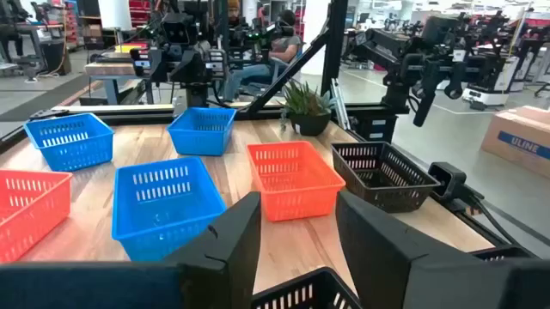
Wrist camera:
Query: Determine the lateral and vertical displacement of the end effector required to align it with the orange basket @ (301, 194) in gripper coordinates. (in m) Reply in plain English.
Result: To center the orange basket @ (301, 194) on the tool axis, the gripper moves 0.02 m right and 0.11 m down.
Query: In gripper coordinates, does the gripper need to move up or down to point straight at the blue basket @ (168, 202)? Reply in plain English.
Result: In gripper coordinates, pointing straight at the blue basket @ (168, 202) requires the gripper to move down.
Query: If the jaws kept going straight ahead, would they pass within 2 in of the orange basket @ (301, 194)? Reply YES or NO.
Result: NO
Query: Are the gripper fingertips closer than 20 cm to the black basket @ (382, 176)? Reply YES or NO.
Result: NO
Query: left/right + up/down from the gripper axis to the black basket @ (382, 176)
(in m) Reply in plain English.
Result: In the end effector's frame, pointing the fingers straight at the black basket @ (382, 176) calls for a shift of 0.18 m right and 0.15 m down.
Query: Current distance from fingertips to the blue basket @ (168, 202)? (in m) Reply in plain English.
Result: The separation between the fingertips and the blue basket @ (168, 202) measures 0.35 m.
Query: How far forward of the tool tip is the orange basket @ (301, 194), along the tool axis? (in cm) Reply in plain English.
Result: The gripper's remaining advance to be level with the orange basket @ (301, 194) is 23 cm.
